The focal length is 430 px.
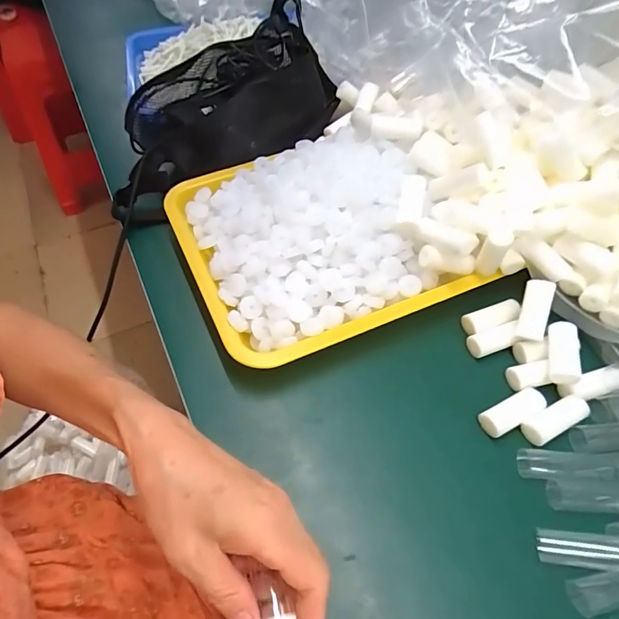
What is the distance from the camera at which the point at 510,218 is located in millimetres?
393

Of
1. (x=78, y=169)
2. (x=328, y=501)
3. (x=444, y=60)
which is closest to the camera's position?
(x=328, y=501)

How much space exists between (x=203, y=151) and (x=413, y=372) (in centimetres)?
36.2

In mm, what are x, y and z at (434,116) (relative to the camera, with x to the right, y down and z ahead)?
(120, -189, 443)

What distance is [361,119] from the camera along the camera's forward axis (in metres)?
0.494

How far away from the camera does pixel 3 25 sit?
1.408 m

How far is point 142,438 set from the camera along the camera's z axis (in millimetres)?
231

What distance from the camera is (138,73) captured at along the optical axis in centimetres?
65.4

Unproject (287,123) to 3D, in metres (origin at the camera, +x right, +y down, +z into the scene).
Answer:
(-0.029, -0.227, 0.537)

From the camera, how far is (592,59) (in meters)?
0.502

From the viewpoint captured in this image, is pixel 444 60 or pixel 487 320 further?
pixel 444 60

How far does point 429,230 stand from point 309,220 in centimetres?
10.6

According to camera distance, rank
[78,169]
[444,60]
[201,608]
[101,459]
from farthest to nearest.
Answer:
[78,169] → [101,459] → [444,60] → [201,608]

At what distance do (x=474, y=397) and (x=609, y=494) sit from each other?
0.107m

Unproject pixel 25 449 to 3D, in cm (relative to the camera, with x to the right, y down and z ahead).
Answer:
(-52.8, 26.0, 75.5)

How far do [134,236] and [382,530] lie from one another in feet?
1.271

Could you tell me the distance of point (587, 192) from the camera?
405mm

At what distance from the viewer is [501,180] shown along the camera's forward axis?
418mm

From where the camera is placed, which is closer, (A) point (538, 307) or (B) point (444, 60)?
(A) point (538, 307)

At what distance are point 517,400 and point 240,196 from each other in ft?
1.063

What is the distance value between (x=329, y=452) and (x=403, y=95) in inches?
17.32

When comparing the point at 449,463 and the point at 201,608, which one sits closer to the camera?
the point at 449,463

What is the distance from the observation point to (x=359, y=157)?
449 mm
